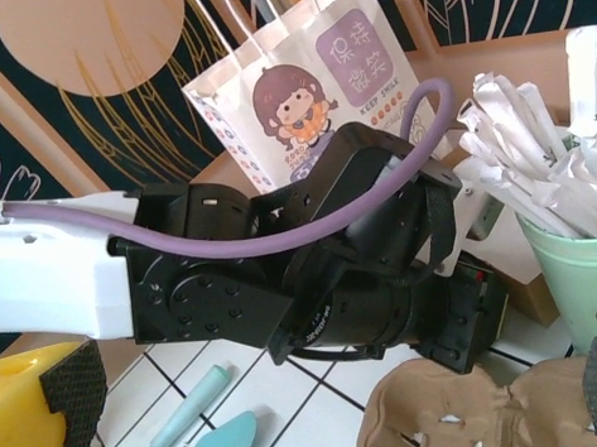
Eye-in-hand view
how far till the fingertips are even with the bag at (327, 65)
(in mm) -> roughly 436 mm
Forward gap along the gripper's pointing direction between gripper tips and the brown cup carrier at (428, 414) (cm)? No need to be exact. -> roughly 21 cm
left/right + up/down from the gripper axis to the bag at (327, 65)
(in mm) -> 8 mm left, then 45 mm down
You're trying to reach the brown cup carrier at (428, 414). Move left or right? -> right
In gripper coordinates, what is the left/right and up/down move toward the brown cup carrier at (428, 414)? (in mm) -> 76 mm right, then 277 mm down
